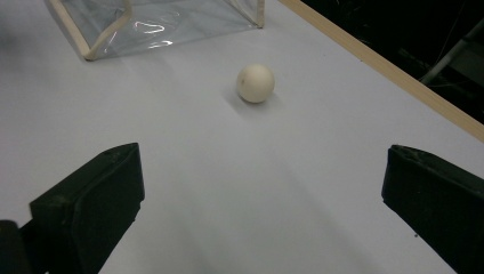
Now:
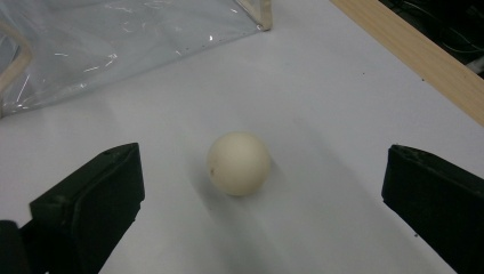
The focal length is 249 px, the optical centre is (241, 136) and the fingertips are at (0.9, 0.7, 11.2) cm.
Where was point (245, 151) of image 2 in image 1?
[261, 71]
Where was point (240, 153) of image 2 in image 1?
[259, 72]
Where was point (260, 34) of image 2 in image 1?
[256, 30]
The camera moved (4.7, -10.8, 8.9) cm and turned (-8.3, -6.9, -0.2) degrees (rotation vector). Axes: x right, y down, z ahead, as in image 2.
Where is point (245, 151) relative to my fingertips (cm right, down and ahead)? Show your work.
Match in image 1: (261, 71)
Lens distortion: small
Without the rotation = (261, 71) rotated by (8.3, 6.9, 0.2) degrees = (294, 29)
Shift in y = 29 - 151 = -122 px
Pixels from centre = 29 - 136 = -107 px
Depth = (focal length * move down - pixels from centre * move ahead) / shift = (249 * (-10.8) - (-107) * 8.9) / (-122) = (-2689.2 - (-952.3)) / (-122) = -1736.9 / (-122) = 14.2 cm
Right of the camera = (x - centre x) * depth / focal length = (245 - 241) * 14.2 / 249 = 0.2 cm
Down from the camera = (y - centre y) * depth / focal length = (151 - 136) * 14.2 / 249 = 0.9 cm
From the fingertips = (right, down, depth) - fingertips = (0.2, 0.9, 14.2) - (0.9, 0.7, 11.2) = (-0.7, 0.2, 3.0) cm
Is that point where the fingertips would close? no
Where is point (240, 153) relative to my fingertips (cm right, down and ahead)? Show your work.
Match in image 1: (259, 72)
Lens distortion: small
Without the rotation = (259, 72) rotated by (8.3, 6.9, 0.2) degrees = (292, 30)
Shift in y = 30 - 153 = -123 px
Pixels from centre = 30 - 136 = -106 px
Depth = (focal length * move down - pixels from centre * move ahead) / shift = (249 * (-10.8) - (-106) * 8.9) / (-123) = (-2689.2 - (-943.4)) / (-123) = -1745.8 / (-123) = 14.2 cm
Right of the camera = (x - centre x) * depth / focal length = (240 - 241) * 14.2 / 249 = -0.1 cm
Down from the camera = (y - centre y) * depth / focal length = (153 - 136) * 14.2 / 249 = 1.0 cm
From the fingertips = (right, down, depth) - fingertips = (-0.1, 1.0, 14.2) - (0.9, 0.7, 11.2) = (-1.0, 0.3, 3.0) cm
Is that point where the fingertips would close? no
